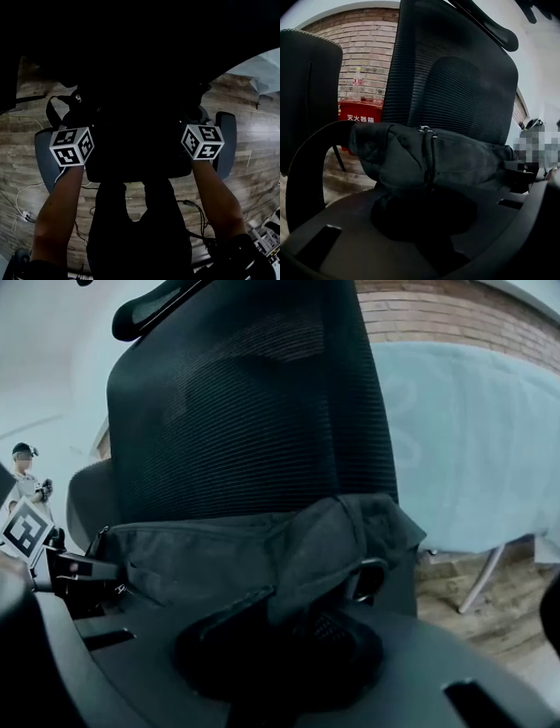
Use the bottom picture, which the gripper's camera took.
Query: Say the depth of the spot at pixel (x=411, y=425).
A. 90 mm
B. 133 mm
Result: B
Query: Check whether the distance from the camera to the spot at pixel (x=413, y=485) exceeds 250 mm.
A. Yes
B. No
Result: B
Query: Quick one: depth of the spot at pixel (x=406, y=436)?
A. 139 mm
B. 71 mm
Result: A
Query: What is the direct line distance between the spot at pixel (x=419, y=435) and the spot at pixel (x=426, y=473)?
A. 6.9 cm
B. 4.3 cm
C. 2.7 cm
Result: B
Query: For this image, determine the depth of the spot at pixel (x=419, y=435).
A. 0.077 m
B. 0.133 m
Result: B
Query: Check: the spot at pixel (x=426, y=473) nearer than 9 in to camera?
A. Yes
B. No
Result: A
